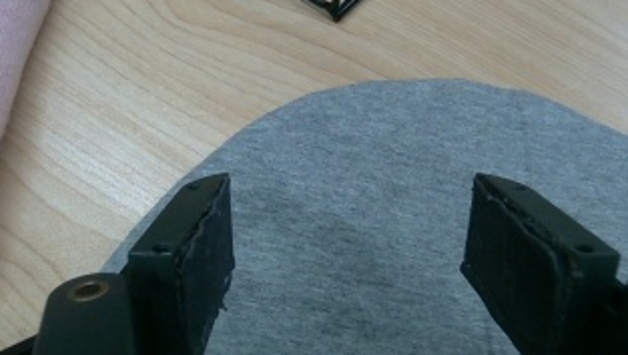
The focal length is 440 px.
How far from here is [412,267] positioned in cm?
13.8

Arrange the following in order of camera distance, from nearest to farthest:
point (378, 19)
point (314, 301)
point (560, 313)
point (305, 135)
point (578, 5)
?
1. point (560, 313)
2. point (314, 301)
3. point (305, 135)
4. point (378, 19)
5. point (578, 5)

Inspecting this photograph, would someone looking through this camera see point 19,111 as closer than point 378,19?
Yes

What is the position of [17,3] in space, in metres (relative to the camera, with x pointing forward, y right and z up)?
(0.169, -0.116, 0.068)

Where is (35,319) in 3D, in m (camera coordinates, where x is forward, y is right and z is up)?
(0.120, -0.078, -0.040)

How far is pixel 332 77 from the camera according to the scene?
6.75 inches

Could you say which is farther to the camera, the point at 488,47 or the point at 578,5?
the point at 578,5

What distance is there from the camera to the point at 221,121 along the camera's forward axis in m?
0.16

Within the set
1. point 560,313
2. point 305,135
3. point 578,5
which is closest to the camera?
point 560,313

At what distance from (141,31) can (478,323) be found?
16.1cm

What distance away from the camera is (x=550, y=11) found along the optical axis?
0.20 meters

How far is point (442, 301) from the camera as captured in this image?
0.13 meters

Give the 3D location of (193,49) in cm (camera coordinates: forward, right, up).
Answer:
(17.0, -4.7, 5.0)

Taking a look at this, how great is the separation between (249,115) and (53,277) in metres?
0.08

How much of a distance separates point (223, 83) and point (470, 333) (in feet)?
0.40

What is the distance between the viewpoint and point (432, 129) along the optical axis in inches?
6.30

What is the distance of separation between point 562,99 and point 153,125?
0.16 m

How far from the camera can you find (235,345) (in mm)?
121

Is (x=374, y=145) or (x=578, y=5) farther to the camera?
(x=578, y=5)

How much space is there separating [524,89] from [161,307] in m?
0.17

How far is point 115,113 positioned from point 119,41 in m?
0.03

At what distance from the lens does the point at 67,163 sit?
0.466ft

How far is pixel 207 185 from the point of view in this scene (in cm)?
9.3
